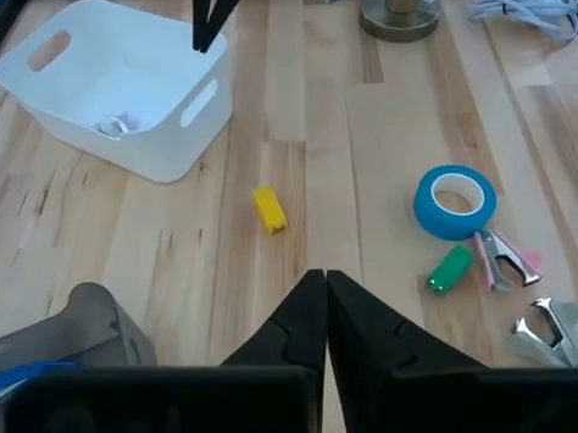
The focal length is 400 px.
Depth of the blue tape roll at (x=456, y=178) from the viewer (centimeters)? About 33.6 cm.
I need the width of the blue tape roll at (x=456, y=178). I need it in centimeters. About 6.1 cm, judging by the image.
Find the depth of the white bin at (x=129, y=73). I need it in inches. Its depth is about 18.2 in.
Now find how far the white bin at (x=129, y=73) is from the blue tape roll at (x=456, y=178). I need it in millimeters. roughly 380 mm
